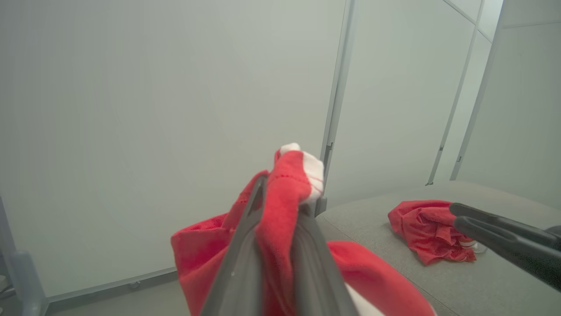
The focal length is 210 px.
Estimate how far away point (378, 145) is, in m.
1.13
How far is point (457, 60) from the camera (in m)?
1.27
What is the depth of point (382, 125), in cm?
109.4
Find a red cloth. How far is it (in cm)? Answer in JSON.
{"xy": [421, 218], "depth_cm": 48.1}
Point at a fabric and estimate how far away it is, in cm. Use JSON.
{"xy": [295, 182], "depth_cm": 6.8}
